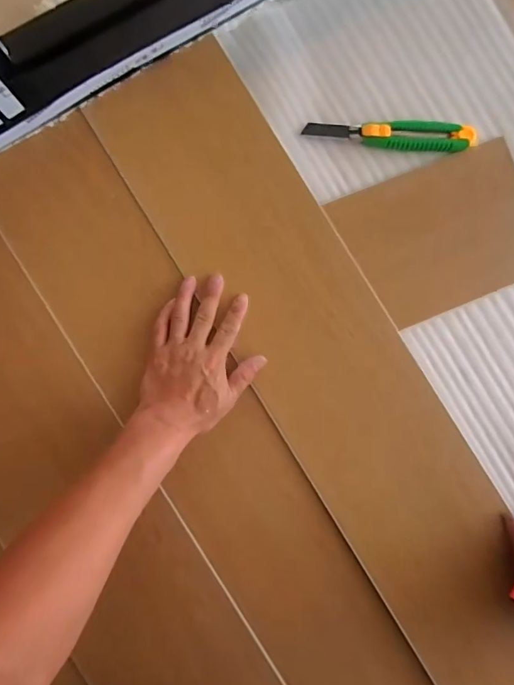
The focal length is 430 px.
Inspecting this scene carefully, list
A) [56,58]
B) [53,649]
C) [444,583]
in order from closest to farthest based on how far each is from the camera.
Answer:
[53,649] < [56,58] < [444,583]

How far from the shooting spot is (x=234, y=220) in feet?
1.693

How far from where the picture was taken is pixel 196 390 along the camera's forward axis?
0.464 meters

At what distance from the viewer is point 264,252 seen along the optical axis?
516 mm

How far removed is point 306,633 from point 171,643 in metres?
0.165

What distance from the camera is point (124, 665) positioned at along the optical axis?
50.8 centimetres

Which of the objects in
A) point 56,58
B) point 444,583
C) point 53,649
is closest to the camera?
point 53,649

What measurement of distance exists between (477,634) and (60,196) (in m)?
0.703

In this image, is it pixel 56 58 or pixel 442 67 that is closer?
pixel 56 58

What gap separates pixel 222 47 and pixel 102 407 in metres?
0.454

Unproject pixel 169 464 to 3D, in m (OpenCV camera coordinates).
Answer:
(-0.090, 0.125, 0.448)

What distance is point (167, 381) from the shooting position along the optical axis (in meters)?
0.475

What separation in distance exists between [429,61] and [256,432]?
510 millimetres

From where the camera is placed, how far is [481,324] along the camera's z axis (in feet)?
1.754

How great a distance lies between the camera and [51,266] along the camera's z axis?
1.612 feet

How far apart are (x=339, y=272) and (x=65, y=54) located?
40.0cm

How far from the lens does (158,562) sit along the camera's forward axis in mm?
512

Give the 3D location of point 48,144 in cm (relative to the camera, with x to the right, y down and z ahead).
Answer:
(-24.8, -23.5, 49.9)

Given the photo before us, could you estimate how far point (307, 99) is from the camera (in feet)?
1.699

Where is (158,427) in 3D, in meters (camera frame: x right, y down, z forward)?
(-0.101, 0.086, 0.443)

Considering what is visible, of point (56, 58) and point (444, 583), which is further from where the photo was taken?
point (444, 583)

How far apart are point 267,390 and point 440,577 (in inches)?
11.98
